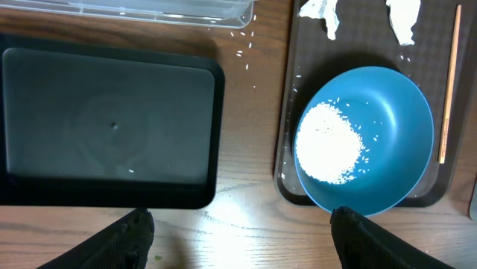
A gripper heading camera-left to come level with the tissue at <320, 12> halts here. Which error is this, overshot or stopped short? overshot
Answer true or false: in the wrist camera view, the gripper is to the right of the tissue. false
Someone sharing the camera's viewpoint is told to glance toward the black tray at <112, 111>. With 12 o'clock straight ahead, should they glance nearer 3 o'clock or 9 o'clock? 9 o'clock
